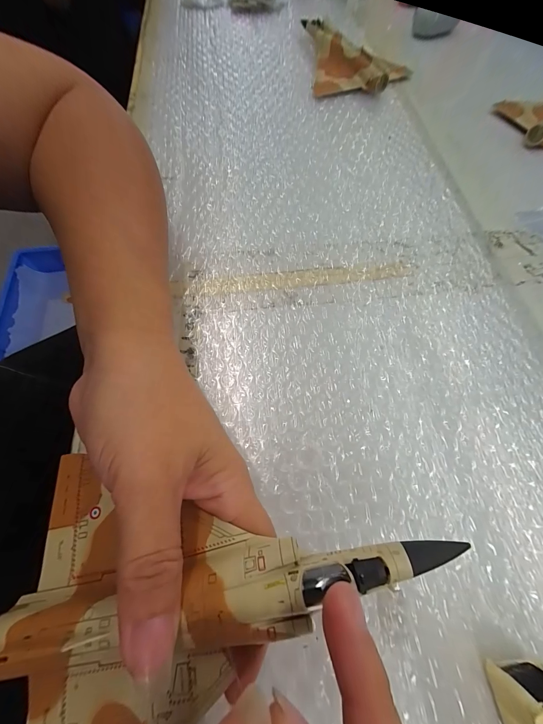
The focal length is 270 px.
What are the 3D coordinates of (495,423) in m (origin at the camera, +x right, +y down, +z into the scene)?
(0.126, 0.035, 0.152)

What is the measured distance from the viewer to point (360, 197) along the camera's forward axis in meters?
0.22

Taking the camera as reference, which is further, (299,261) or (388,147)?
(388,147)

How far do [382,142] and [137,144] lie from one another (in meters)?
0.21

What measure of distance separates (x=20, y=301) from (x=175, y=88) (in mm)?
710

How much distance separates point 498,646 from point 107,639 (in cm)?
15.8

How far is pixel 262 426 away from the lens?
15.3 centimetres

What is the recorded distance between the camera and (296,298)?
187mm

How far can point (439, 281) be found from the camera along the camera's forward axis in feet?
0.63

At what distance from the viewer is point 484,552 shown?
0.13 metres

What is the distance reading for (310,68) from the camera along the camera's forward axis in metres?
0.31

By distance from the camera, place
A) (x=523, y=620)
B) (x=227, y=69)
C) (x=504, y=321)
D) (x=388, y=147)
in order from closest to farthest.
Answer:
(x=523, y=620)
(x=504, y=321)
(x=388, y=147)
(x=227, y=69)

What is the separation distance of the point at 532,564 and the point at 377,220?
0.743ft

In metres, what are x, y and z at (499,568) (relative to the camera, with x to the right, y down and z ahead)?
(0.107, 0.097, 0.127)

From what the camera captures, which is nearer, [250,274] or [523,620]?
[523,620]

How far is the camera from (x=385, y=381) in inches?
6.38

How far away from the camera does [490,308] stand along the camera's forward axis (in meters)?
0.18

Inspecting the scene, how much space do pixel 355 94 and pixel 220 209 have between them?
0.717 feet

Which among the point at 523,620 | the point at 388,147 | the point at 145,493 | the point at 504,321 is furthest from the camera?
the point at 388,147

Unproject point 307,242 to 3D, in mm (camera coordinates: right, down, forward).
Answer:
(28, -92, 206)

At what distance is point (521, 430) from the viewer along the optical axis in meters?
0.15

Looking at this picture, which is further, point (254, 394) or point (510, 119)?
point (510, 119)

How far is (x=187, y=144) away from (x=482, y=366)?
0.31 meters
